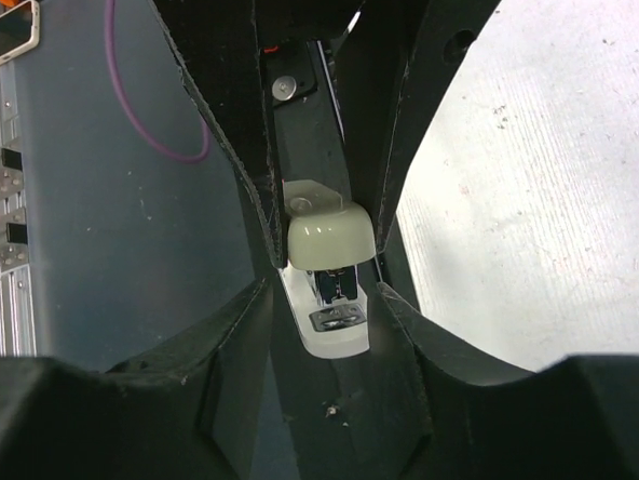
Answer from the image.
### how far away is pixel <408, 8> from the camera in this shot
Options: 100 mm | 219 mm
100 mm

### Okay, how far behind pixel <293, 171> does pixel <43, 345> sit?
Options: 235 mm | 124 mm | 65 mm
124 mm

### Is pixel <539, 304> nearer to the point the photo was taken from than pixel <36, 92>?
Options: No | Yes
Yes

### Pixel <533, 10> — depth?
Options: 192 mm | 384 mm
384 mm

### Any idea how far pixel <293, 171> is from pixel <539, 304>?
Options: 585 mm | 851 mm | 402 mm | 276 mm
276 mm

